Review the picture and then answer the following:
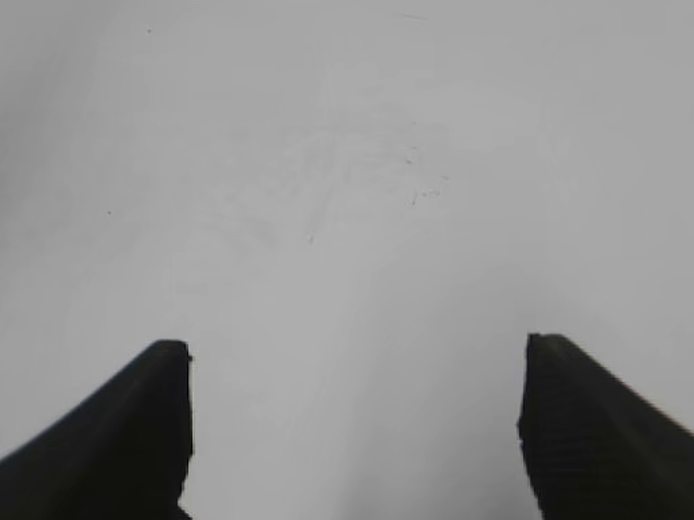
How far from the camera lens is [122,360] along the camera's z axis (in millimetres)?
377

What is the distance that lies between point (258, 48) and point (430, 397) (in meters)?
0.332

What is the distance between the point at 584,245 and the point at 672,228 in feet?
0.192

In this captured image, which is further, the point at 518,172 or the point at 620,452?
the point at 518,172

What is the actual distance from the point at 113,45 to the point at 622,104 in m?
0.406

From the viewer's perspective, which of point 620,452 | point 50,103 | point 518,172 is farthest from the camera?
point 50,103

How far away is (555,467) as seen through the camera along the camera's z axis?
4.13 inches

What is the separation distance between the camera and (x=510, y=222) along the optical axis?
424 millimetres

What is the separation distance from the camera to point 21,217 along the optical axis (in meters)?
0.445

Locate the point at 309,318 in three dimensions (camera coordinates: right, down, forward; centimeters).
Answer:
(-2.2, 3.4, 38.8)

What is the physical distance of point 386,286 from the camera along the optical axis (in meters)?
0.399

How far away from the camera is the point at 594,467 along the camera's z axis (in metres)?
0.090

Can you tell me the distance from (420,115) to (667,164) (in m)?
0.173

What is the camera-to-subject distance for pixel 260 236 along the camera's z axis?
427mm

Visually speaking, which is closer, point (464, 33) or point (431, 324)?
point (431, 324)

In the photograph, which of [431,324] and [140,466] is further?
[431,324]

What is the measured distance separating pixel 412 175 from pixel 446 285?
9.3 cm

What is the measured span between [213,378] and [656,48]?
1.388 ft

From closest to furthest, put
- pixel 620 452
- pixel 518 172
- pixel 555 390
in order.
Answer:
pixel 620 452
pixel 555 390
pixel 518 172

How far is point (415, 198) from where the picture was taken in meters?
0.440

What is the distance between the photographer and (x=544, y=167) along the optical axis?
451mm

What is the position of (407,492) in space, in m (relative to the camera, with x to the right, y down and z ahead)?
(0.029, 0.113, 0.326)

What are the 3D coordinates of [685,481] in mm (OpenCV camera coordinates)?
(37, 25, 74)
